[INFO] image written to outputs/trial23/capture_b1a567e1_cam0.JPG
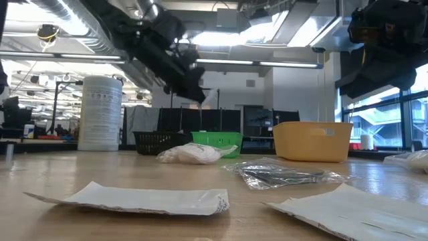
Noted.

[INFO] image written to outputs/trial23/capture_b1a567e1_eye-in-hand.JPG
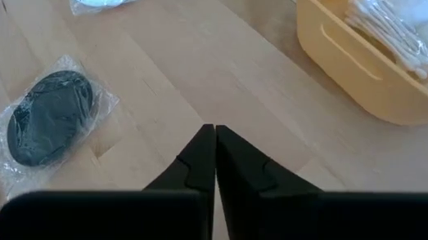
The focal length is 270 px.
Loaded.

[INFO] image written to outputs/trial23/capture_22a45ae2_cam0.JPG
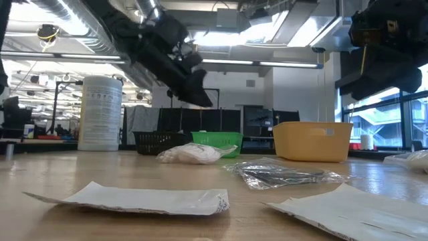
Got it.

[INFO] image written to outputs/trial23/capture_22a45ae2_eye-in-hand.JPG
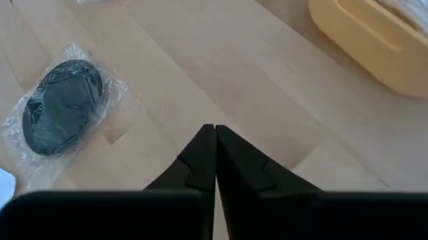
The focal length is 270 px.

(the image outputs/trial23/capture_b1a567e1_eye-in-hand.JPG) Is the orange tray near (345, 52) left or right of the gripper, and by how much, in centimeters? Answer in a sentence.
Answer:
The side-to-side move that centers the gripper on the orange tray near (345, 52) is 8.7 cm right.
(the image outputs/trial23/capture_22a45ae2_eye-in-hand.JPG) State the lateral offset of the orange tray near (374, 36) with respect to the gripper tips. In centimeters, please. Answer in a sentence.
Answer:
Compared with the fingertips, the orange tray near (374, 36) sits off to the side by 9.7 cm right.
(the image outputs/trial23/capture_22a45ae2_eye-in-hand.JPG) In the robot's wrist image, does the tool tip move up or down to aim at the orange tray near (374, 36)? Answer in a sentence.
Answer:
Pointing the TCP at the orange tray near (374, 36) means moving it in the image up.
